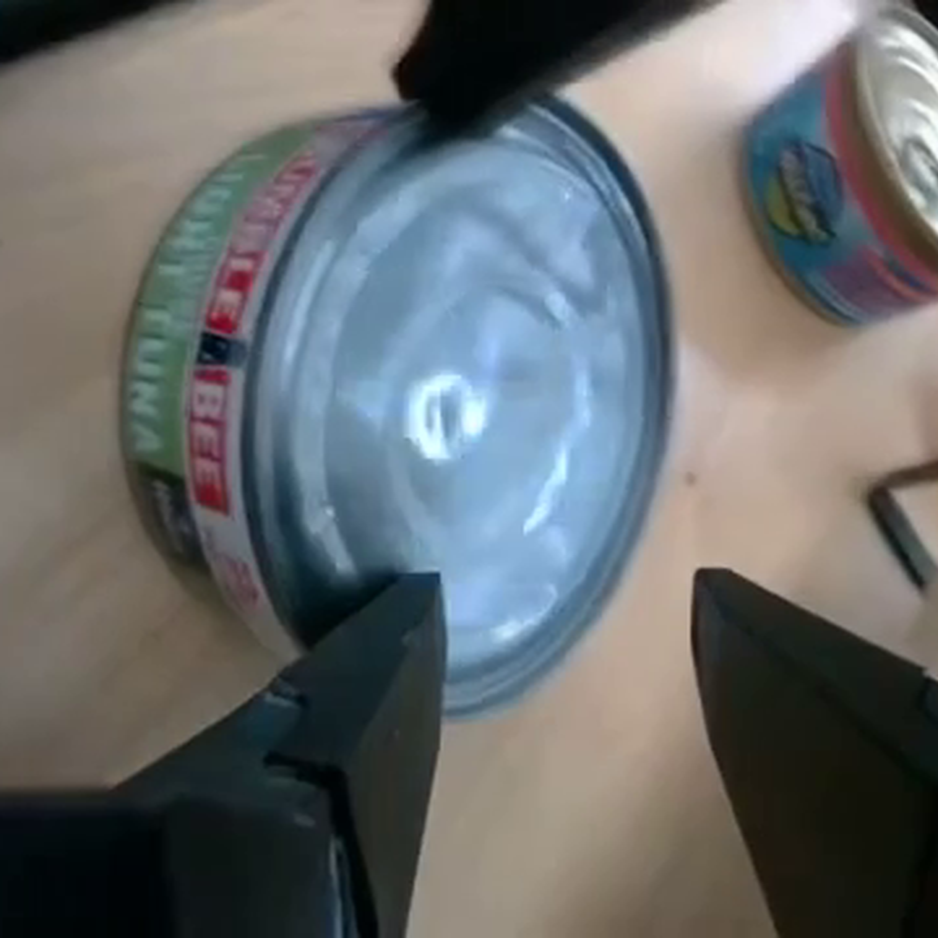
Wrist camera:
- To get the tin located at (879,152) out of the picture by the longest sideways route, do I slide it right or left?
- left
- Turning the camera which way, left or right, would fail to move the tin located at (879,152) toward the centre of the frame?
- left
